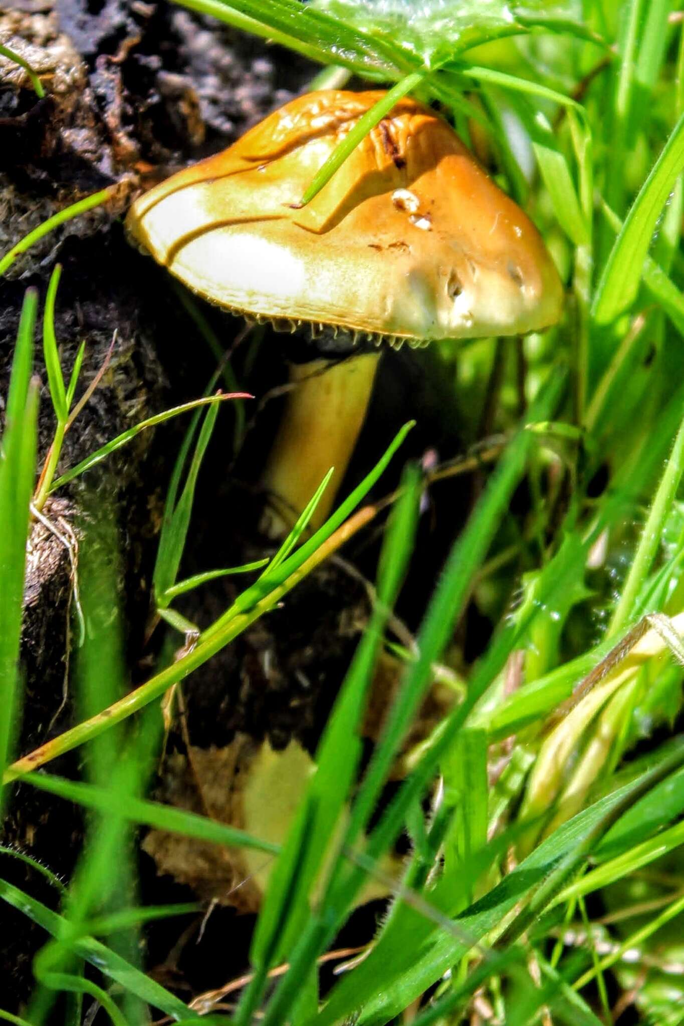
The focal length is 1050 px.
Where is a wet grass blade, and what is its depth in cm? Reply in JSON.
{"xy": [330, 763], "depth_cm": 9.0}
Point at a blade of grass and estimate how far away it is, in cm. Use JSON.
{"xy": [148, 811], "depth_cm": 9.7}
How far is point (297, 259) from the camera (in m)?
0.143
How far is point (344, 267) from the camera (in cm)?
14.3
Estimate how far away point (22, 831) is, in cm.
13.3
